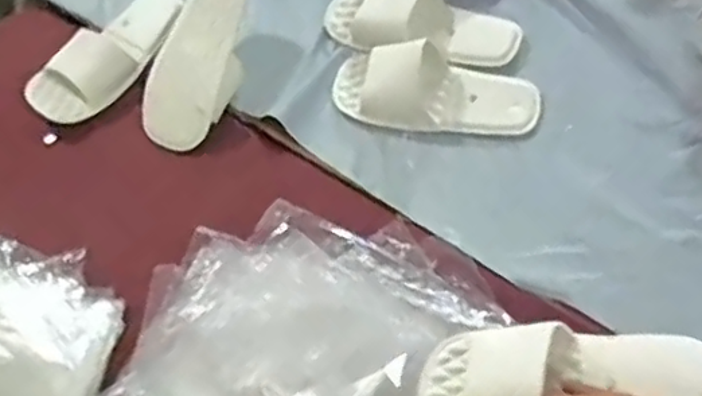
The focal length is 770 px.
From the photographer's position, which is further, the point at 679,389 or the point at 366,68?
the point at 366,68

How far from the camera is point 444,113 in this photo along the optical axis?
0.825 meters

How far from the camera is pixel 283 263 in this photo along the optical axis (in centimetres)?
70.2

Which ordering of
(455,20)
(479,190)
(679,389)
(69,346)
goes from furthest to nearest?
(455,20) → (479,190) → (69,346) → (679,389)

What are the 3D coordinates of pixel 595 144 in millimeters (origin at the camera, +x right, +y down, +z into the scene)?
(258, -56, 796)

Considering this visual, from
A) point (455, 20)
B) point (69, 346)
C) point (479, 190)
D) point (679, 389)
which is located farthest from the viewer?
point (455, 20)

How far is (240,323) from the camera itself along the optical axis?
0.702m

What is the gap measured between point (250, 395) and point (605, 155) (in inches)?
16.93

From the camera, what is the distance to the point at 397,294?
2.336 ft

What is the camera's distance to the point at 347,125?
2.798 feet

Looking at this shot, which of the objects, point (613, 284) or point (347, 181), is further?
point (347, 181)

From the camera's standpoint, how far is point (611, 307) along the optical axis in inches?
28.26

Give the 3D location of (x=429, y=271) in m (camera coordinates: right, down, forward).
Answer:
(0.076, 0.070, 0.730)

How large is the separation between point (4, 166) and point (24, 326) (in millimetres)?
227

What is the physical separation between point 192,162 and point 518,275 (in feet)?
1.212

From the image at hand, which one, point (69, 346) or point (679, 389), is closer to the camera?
point (679, 389)

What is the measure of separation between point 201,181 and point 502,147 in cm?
32.3

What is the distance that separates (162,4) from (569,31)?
0.485m

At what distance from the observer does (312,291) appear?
27.16 inches

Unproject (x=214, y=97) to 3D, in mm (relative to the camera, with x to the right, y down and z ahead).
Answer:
(-145, -107, 835)

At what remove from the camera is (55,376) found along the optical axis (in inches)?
27.09

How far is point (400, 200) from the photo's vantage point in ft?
2.629

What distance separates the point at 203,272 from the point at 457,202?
259mm
